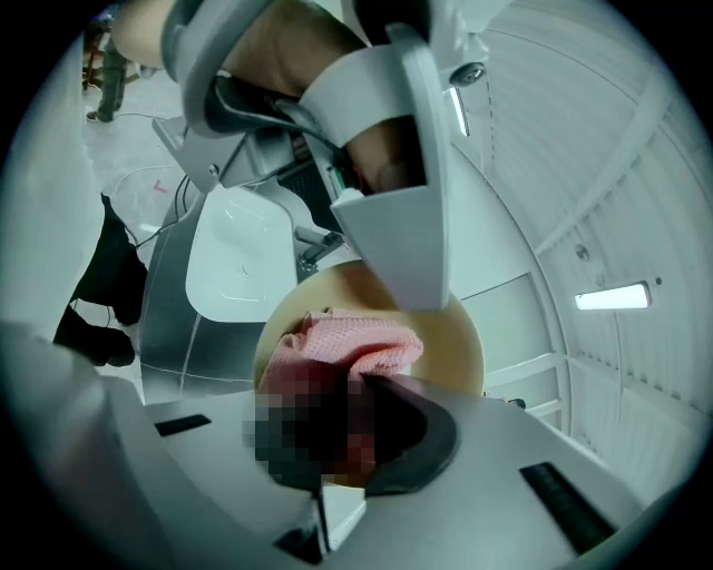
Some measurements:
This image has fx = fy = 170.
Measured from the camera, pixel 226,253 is 14.7 inches away.
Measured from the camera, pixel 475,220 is 110.0 inches away.
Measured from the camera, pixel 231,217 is 15.7 inches away.
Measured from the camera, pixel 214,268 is 12.9 inches away.
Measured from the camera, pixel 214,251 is 13.4 inches away.
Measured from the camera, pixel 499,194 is 93.7 inches away.
